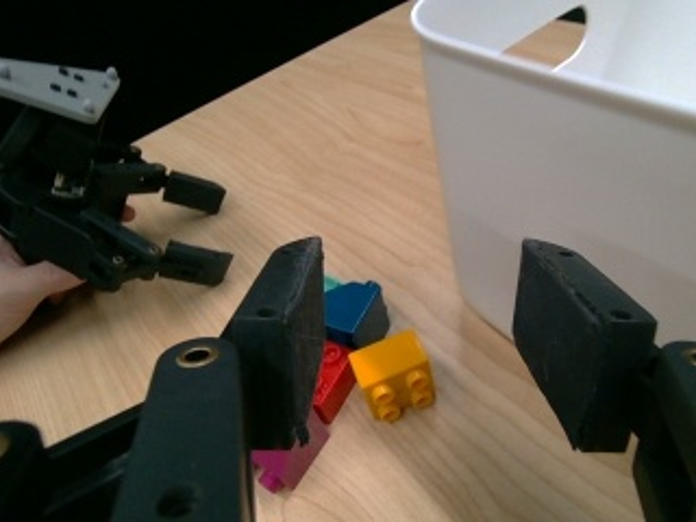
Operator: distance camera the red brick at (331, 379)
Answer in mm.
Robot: 219 mm.
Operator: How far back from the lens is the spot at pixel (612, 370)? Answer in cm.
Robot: 7.1 cm.
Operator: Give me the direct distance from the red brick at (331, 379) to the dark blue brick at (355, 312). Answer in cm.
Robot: 3.3 cm.
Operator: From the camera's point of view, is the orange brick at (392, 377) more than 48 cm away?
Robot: No.
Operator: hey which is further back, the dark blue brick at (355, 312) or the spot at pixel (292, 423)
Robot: The dark blue brick at (355, 312).
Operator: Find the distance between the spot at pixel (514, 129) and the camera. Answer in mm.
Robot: 132 mm.
